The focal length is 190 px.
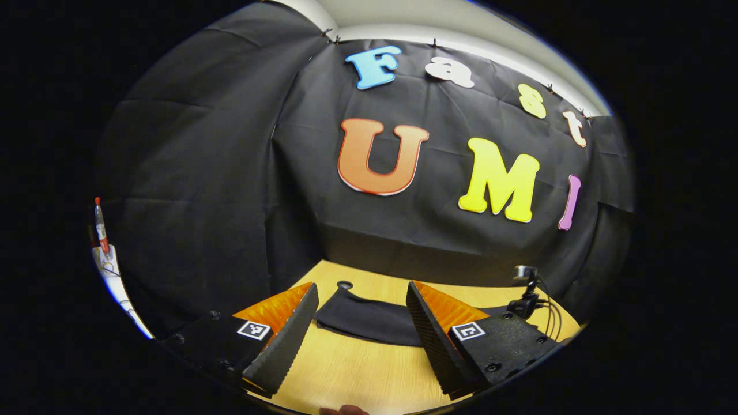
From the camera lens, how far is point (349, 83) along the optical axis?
572mm

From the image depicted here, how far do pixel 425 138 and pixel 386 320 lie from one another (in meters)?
0.623

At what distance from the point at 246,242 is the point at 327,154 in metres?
0.479

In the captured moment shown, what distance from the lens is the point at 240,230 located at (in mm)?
552

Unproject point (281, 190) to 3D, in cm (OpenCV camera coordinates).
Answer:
(-32.2, -8.7, 63.9)

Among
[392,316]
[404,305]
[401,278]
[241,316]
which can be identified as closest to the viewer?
[241,316]

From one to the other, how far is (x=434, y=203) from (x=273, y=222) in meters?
0.595

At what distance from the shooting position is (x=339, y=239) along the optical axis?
647mm

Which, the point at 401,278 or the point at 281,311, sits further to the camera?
the point at 401,278

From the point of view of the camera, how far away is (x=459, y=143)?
21.15 inches

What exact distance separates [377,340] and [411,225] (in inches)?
16.09

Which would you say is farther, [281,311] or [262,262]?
[262,262]

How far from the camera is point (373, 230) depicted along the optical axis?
2.005 ft

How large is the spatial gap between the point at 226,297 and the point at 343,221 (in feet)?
2.055

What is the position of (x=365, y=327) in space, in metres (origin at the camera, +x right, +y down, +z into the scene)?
(-0.002, 0.298, 0.337)

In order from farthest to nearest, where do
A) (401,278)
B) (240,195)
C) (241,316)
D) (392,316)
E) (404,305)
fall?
(401,278) > (240,195) > (404,305) > (392,316) > (241,316)

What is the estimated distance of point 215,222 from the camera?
18.35 inches

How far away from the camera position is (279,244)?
0.674 metres

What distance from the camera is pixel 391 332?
0.327m

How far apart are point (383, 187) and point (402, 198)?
7.5 centimetres

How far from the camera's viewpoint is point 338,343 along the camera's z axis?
0.915 feet

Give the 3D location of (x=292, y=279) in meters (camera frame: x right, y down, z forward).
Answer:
(-0.326, 0.344, 0.711)

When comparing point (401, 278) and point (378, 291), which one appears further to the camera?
point (401, 278)
